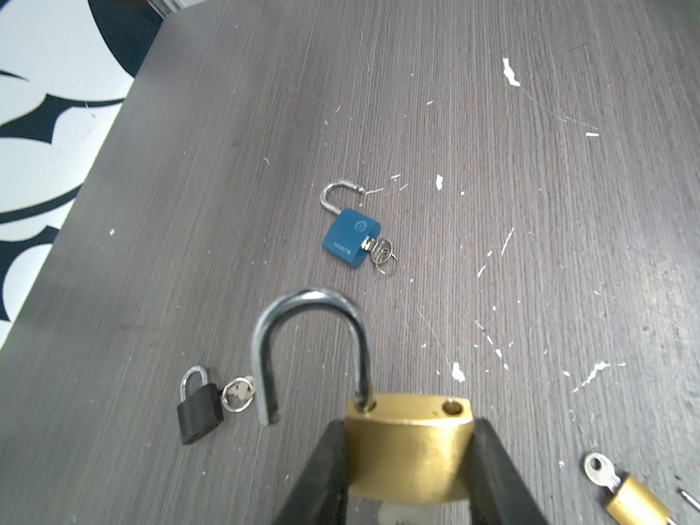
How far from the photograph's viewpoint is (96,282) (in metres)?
0.413

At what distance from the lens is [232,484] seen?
248 mm

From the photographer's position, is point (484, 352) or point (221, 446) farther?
point (221, 446)

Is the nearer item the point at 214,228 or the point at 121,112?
the point at 214,228

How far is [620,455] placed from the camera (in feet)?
0.486

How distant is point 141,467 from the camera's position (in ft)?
0.955

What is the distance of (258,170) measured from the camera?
1.180ft

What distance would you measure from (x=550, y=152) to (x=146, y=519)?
1.284ft

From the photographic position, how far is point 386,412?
8.7 centimetres

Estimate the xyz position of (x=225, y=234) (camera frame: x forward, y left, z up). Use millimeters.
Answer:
(347, 117, 27)

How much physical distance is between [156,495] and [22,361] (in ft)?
0.845

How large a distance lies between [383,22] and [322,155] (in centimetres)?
16.8

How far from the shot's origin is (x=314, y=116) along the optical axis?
1.154 feet

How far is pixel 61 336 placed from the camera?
40.5cm

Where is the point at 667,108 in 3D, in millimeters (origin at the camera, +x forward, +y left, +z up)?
(189, -222, 101)

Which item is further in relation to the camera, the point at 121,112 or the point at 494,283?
the point at 121,112

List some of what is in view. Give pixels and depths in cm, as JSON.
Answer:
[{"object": "brass padlock", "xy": [408, 450], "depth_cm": 8.5}]

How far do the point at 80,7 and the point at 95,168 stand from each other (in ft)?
0.800
